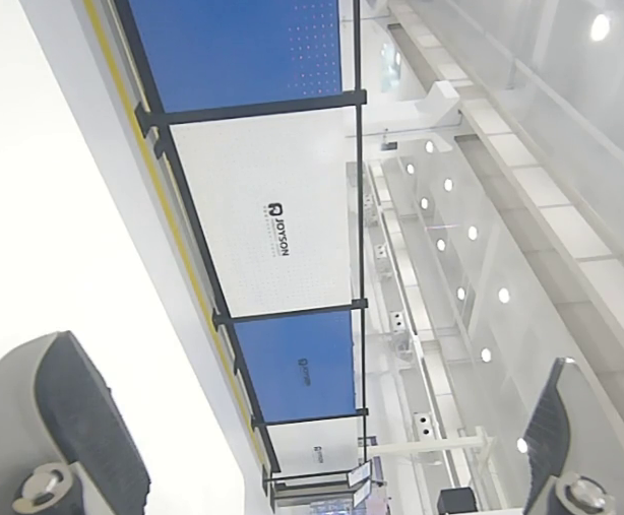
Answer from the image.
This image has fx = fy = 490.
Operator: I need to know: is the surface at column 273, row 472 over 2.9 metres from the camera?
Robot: yep
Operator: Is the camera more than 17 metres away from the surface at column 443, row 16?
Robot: nope
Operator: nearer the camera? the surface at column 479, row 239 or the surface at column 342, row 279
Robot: surface at column 342, row 279
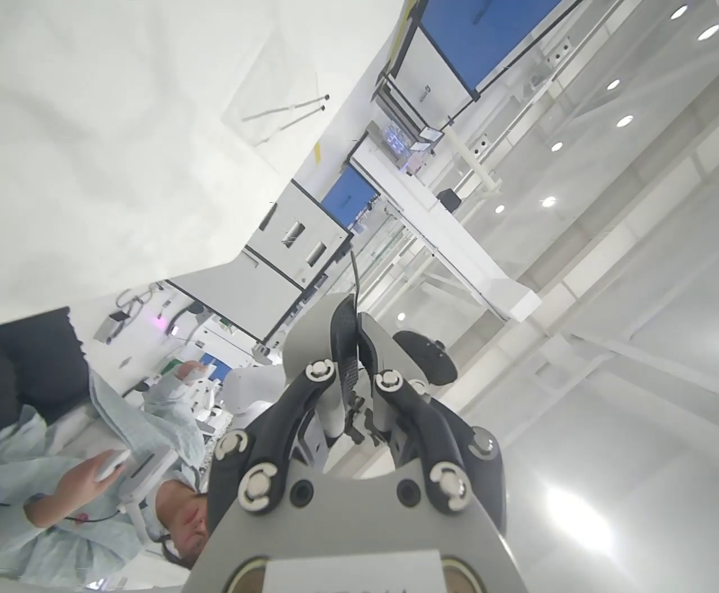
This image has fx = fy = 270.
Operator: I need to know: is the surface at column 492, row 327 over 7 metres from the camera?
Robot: nope
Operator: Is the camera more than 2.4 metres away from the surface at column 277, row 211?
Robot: nope
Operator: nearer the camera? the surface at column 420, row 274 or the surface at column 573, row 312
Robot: surface at column 573, row 312
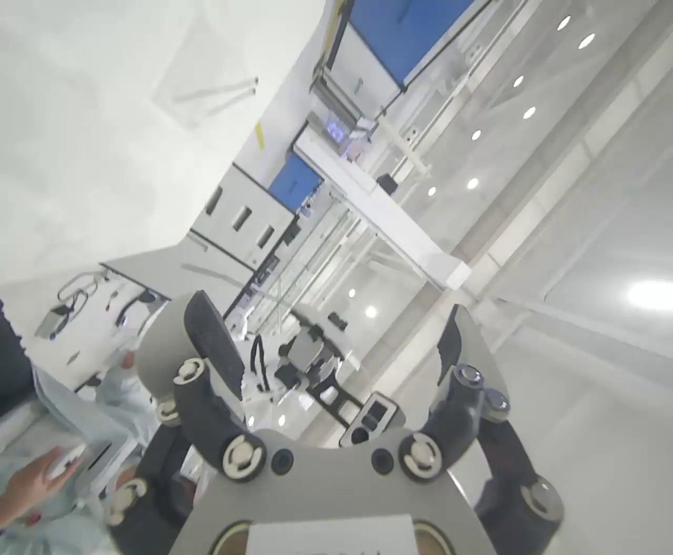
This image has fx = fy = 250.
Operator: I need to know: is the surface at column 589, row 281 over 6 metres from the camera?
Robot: nope
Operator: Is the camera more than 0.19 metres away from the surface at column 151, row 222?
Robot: yep
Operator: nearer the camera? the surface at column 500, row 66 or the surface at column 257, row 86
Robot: surface at column 257, row 86
